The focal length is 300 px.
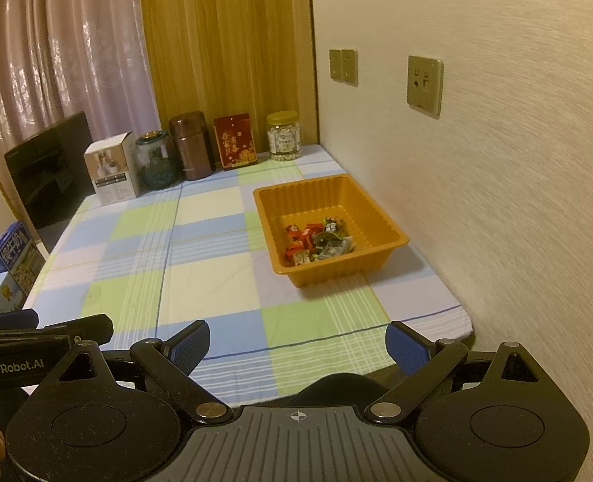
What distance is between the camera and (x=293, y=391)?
0.326m

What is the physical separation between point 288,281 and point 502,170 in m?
0.358

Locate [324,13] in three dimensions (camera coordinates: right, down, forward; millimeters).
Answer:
(76, -634, 646)

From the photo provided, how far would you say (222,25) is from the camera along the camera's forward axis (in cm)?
68.4

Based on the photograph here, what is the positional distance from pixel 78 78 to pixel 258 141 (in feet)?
4.465

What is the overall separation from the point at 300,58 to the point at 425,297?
77.8cm

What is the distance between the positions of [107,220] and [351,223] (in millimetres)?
651

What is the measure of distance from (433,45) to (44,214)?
54.16 inches

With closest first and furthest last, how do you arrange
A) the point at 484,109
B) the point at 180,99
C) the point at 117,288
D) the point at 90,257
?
the point at 484,109 < the point at 117,288 < the point at 90,257 < the point at 180,99

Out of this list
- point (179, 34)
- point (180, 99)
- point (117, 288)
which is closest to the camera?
point (117, 288)

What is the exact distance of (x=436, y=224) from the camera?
44.6cm

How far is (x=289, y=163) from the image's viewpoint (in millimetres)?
870

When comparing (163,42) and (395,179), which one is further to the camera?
(163,42)

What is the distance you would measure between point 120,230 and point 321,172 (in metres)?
0.557

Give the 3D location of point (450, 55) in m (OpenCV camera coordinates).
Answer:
(0.205, -0.251, 0.303)

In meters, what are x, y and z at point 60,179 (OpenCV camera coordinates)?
(-0.896, -0.246, 0.849)

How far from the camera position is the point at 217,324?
42.1 centimetres

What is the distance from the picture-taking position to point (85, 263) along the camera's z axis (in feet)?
1.862

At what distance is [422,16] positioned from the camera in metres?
0.318

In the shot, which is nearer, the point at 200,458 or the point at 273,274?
the point at 200,458

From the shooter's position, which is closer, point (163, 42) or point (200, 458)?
point (200, 458)

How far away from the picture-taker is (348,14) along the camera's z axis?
0.525 meters

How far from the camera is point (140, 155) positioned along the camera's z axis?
765 mm
